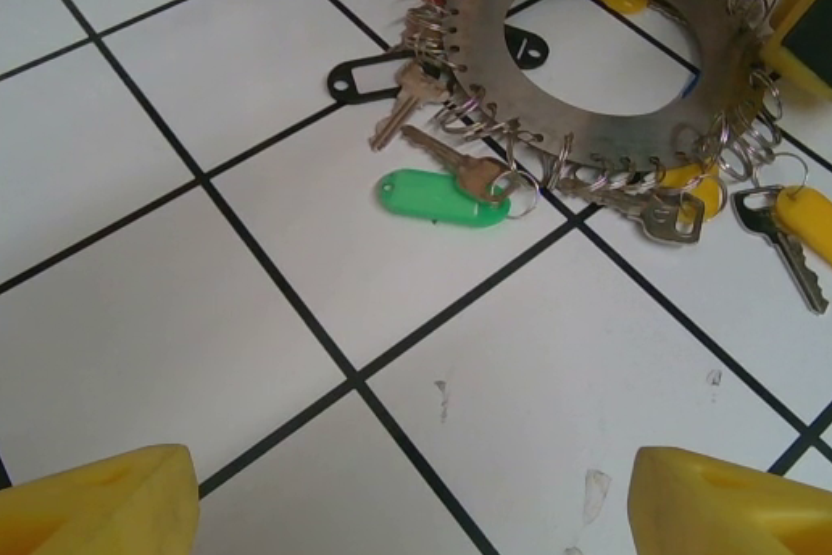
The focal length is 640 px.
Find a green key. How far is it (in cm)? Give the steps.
Pixel: (410, 192)
Endpoints: (380, 186), (508, 209)
Span in pixels = √((508 − 380)² + (209 − 186)²) = 130 px
Actual span ≈ 4.8 cm
Distance = focal length × actual span / span in pixels = 640 × 4.8 / 130 = 23.6 cm
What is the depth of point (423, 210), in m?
0.233
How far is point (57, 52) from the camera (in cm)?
27.8
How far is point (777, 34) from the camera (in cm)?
24.8
